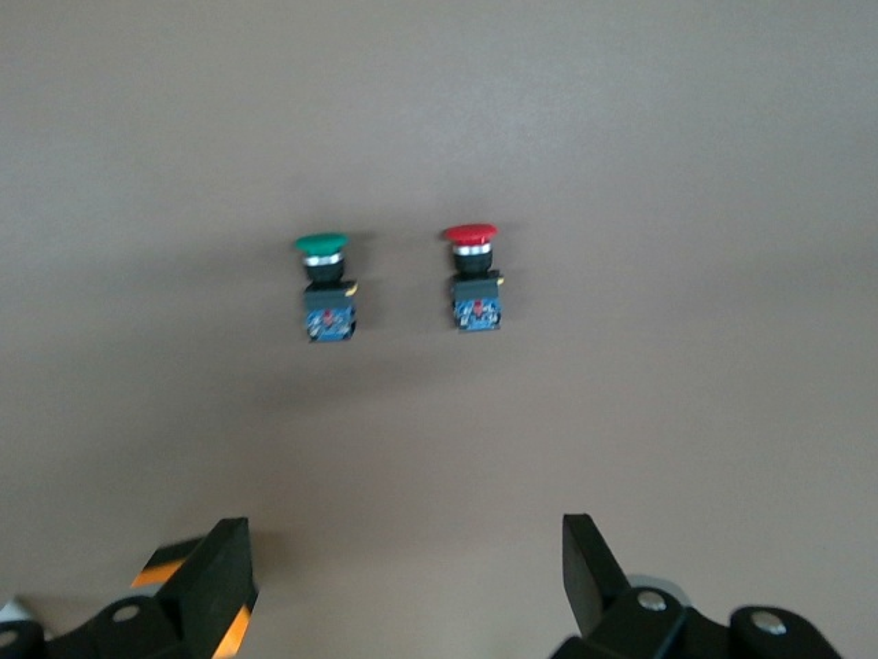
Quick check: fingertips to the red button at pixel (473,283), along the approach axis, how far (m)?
0.240 m

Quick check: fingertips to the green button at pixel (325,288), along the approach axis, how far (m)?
0.242 m

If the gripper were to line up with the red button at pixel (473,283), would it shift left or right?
right

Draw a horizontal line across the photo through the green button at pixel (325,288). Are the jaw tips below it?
yes

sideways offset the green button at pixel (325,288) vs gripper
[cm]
7.3 cm left

